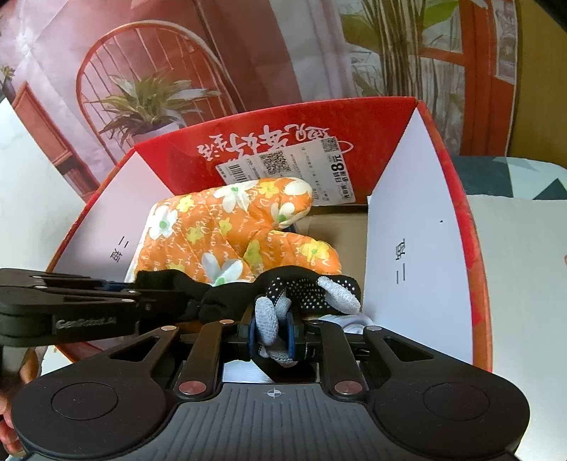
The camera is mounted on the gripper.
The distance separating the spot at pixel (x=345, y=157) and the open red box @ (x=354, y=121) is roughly four centimetres.
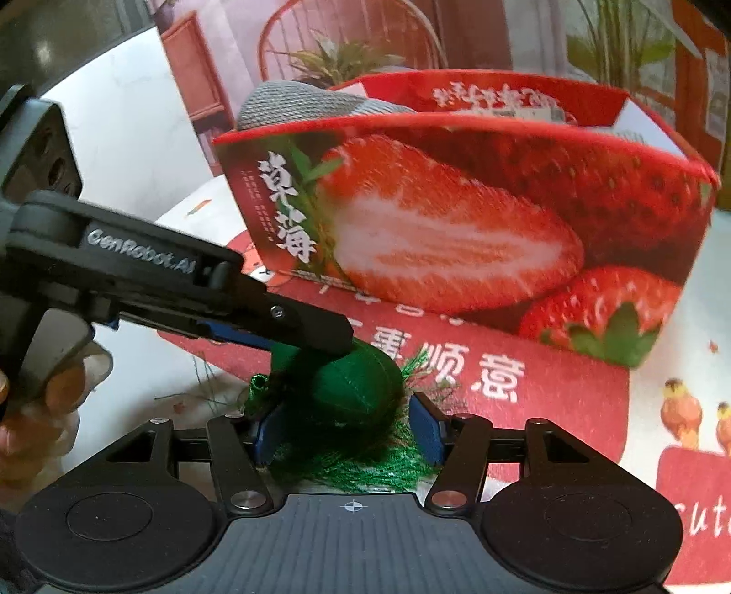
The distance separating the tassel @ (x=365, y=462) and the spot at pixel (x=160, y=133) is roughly one hundred twenty-six centimetres.
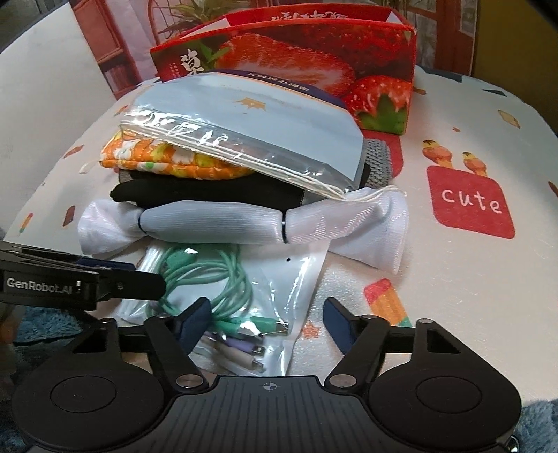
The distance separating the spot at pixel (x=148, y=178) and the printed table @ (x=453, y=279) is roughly twenty-six centimetres.
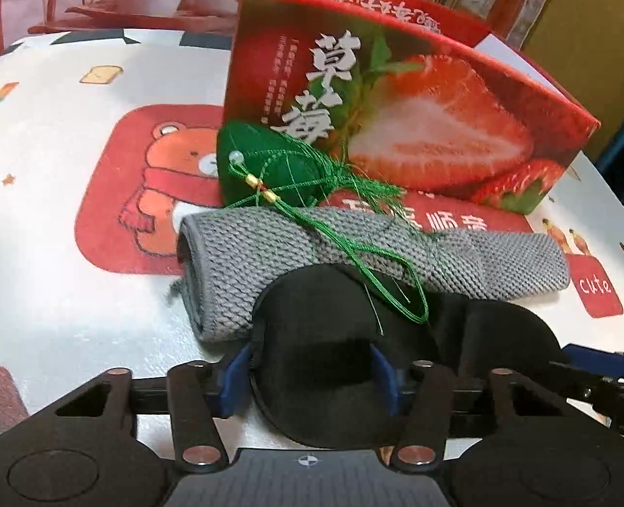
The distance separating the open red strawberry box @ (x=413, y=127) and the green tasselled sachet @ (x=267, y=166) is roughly eleven centimetres.
